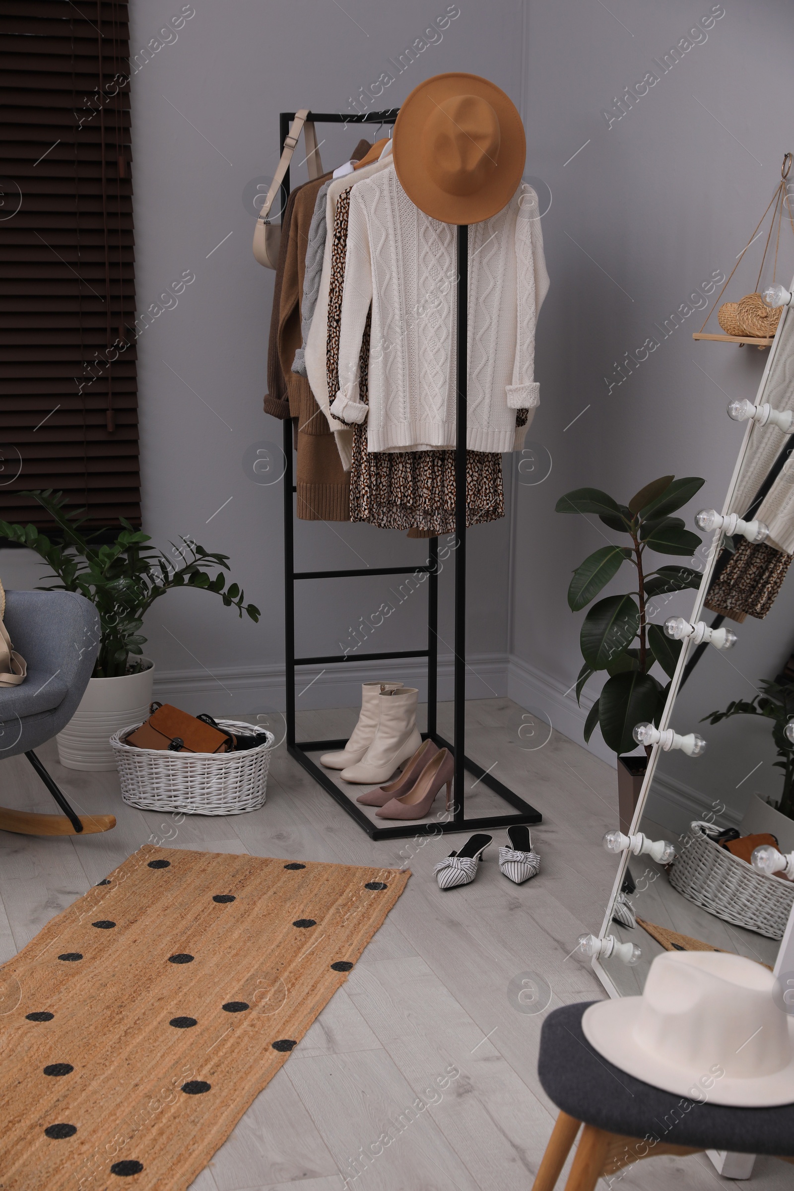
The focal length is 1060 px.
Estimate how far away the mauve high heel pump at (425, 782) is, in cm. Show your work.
Edges: (376, 817), (447, 749)
Actual size ≈ 25.4 cm
Apparent size = √((447 - 376)² + (817 - 749)²) = 98 px
Distance from the camera = focal length × actual size / apparent size = 1060 × 25.4 / 98 = 274.7 cm
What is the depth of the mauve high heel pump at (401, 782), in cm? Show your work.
Edges: (367, 805), (437, 746)
Actual size ≈ 24.5 cm
Apparent size = √((437 - 367)² + (805 - 746)²) = 92 px
Distance from the camera = focal length × actual size / apparent size = 1060 × 24.5 / 92 = 282.3 cm
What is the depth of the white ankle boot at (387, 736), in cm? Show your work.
Edges: (414, 688), (367, 784)
Actual size ≈ 30.0 cm
Apparent size = √((414 - 367)² + (784 - 688)²) = 107 px
Distance from the camera = focal length × actual size / apparent size = 1060 × 30.0 / 107 = 297.2 cm
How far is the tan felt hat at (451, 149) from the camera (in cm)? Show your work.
Edges: (458, 72), (458, 225)
Actual size ≈ 33.6 cm
Apparent size = 225 - 72 = 153 px
Distance from the camera = focal length × actual size / apparent size = 1060 × 33.6 / 153 = 232.8 cm
